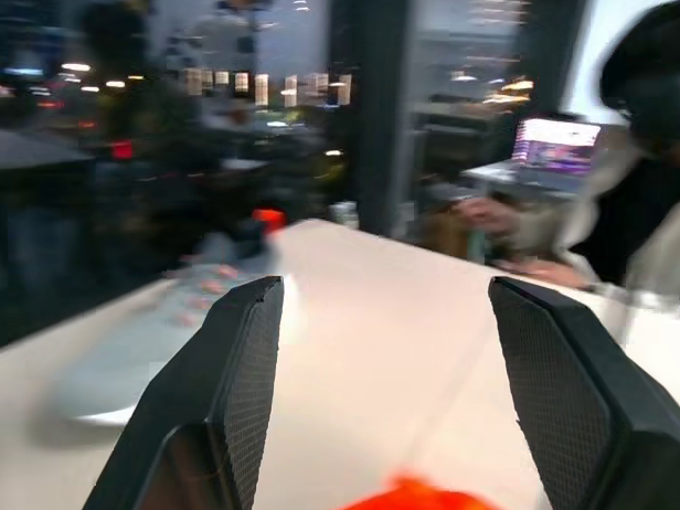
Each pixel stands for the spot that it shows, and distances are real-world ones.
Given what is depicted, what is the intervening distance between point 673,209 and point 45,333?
1019 millimetres

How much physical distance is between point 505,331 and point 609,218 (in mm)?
944

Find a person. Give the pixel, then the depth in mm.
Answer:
(641, 157), 847 mm

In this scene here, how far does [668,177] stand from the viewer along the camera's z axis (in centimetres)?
82.3

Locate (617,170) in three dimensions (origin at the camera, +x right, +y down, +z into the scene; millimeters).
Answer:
(563, -172, 871)

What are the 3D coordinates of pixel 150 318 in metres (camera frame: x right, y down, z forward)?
(-0.158, 0.053, 0.364)

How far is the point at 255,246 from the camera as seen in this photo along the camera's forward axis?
443mm

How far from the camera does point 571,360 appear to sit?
66mm

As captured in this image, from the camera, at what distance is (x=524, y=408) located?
0.08m

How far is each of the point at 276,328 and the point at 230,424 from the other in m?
0.03

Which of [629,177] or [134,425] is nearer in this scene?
[134,425]

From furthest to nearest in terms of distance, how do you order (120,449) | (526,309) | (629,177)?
(629,177) → (526,309) → (120,449)

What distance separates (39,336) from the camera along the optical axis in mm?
424

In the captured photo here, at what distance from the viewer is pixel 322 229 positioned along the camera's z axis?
0.83 meters

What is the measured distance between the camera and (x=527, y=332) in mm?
82

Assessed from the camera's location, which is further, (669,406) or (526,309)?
(526,309)

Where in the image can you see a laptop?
(559, 146)

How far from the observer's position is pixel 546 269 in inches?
34.02

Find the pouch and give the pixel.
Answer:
(415,502)

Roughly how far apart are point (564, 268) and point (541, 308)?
90.9cm
